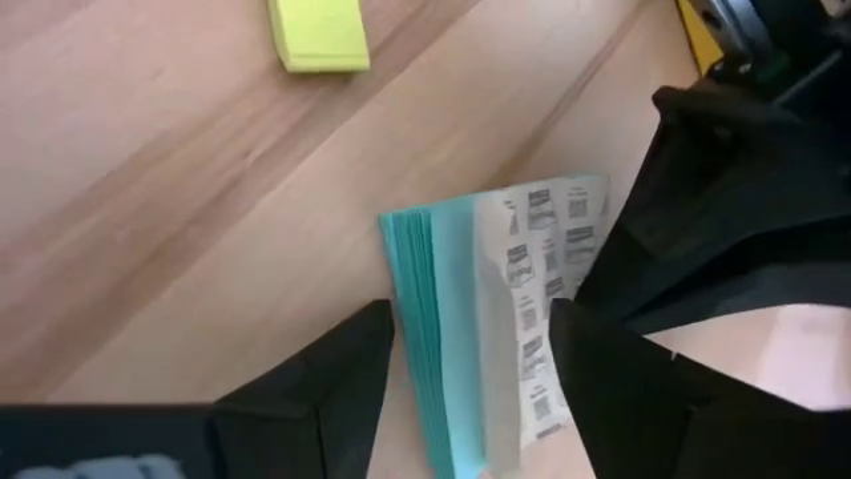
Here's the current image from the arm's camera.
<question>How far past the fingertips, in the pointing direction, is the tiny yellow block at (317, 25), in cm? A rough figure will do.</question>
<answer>1 centimeter from the fingertips.</answer>
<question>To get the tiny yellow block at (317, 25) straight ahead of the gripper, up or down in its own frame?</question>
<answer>It's up in the gripper's frame.</answer>
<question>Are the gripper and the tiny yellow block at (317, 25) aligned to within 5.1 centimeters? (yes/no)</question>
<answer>no</answer>
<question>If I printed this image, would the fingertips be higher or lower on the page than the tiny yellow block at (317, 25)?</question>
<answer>In the image, the fingertips appear lower than the tiny yellow block at (317, 25).</answer>
